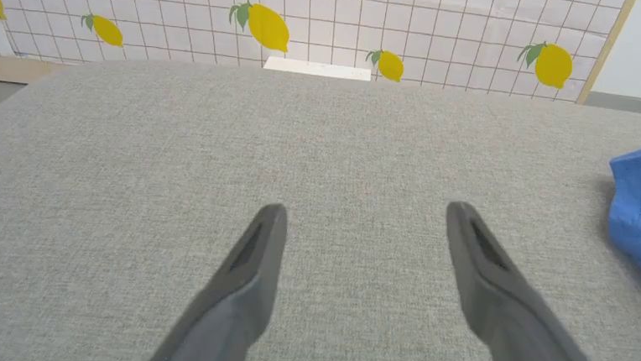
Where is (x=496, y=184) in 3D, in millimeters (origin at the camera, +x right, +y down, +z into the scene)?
(113, 2, 258)

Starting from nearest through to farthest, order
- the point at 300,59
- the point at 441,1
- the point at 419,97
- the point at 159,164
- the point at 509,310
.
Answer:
1. the point at 509,310
2. the point at 159,164
3. the point at 419,97
4. the point at 441,1
5. the point at 300,59

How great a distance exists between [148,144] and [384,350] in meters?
0.204

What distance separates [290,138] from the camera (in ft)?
0.950

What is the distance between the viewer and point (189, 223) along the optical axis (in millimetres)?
225

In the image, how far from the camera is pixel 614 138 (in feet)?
1.038

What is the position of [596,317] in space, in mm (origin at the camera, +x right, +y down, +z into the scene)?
(131, 65, 184)

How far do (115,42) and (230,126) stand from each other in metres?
0.760

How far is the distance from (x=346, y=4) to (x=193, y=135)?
610 mm

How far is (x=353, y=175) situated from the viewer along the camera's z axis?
0.259m

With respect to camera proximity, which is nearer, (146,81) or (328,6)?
(146,81)

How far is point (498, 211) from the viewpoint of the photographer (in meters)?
0.238

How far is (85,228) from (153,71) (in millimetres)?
192

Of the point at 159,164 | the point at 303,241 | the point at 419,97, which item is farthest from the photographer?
the point at 419,97

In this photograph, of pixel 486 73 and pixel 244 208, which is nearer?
pixel 244 208

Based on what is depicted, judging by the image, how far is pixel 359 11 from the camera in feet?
2.635

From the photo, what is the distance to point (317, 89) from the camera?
351 mm

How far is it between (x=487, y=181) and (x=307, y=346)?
0.158 m

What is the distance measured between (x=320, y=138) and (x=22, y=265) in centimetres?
18.2

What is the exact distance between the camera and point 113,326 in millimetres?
180

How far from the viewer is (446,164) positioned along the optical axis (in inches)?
10.67

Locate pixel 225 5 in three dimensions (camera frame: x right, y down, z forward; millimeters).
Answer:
(-187, -347, 831)
